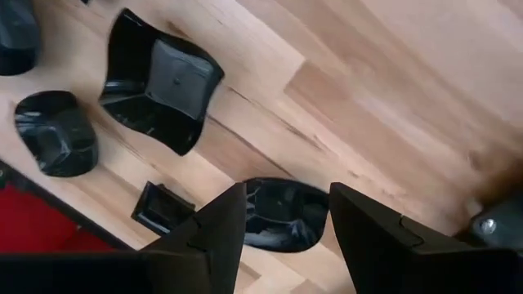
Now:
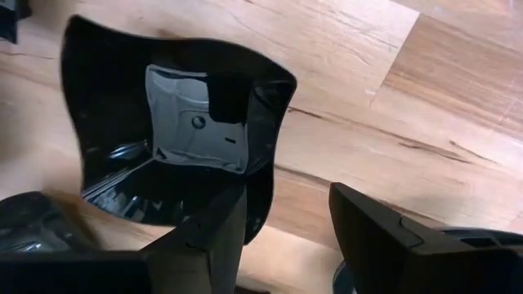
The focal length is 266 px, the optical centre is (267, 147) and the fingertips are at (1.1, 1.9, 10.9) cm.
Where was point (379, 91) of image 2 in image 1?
[280, 94]
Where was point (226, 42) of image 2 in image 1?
[197, 45]
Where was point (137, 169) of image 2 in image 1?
[134, 97]
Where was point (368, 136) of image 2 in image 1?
[271, 119]
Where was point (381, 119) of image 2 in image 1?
[279, 111]
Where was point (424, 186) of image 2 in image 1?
[296, 158]
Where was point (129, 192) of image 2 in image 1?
[125, 108]
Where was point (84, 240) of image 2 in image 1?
[87, 136]
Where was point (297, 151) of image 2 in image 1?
[230, 116]
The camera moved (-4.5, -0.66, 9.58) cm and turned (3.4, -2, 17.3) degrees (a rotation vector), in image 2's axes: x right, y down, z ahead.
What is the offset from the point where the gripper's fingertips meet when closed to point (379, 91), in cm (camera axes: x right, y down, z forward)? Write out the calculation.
In image 1: (280, 94)
Lens distortion: small
Corrected for the turn = (280, 94) rotated by (-3.4, 2, -17.3) degrees = (275, 107)
Parallax in x = 275 − 379 = -104 px
Pixels from centre = 275 − 267 = 8 px
Depth = (focal length × move right − pixels from centre × move ahead) ÷ parallax = (266 × (-4.5) − 8 × 9.58) ÷ (-104) = (-1197 − 76.64) ÷ (-104) = -1273.64 ÷ (-104) = 12.2 cm
Right of the camera = (x − centre x) × depth ÷ focal length = (379 − 267) × 12.2 ÷ 266 = 5.1 cm
Down from the camera = (y − centre y) × depth ÷ focal length = (91 − 147) × 12.2 ÷ 266 = -2.6 cm
Offset = (right, down, depth) − fingertips = (5.1, -2.6, 12.2) − (1.1, 1.9, 10.9) = (4.0, -4.5, 1.3) cm
If I closed now, would that point be between the fingertips? no
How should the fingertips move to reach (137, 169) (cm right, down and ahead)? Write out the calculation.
In image 1: (134, 97)
Lens distortion: small
Corrected for the turn = (134, 97) rotated by (-3.4, 2, -17.3) degrees = (140, 153)
Parallax in y = 153 − 169 = -16 px
Pixels from centre = 153 − 147 = 6 px
Depth = (focal length × move down − pixels from centre × move ahead) ÷ parallax = (266 × (-0.66) − 6 × 9.58) ÷ (-16) = (-175.56 − 57.48) ÷ (-16) = -233.04 ÷ (-16) = 14.6 cm
Right of the camera = (x − centre x) × depth ÷ focal length = (137 − 267) × 14.6 ÷ 266 = -7.1 cm
Down from the camera = (y − centre y) × depth ÷ focal length = (169 − 147) × 14.6 ÷ 266 = 1.2 cm
Offset = (right, down, depth) − fingertips = (-7.1, 1.2, 14.6) − (1.1, 1.9, 10.9) = (-8.2, -0.7, 3.7) cm
If I closed now, would that point be between the fingertips? no
